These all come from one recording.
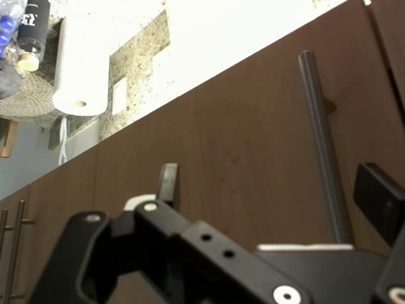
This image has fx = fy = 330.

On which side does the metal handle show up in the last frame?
right
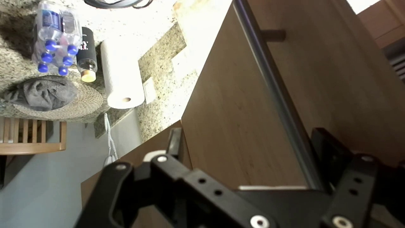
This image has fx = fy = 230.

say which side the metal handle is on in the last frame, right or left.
right
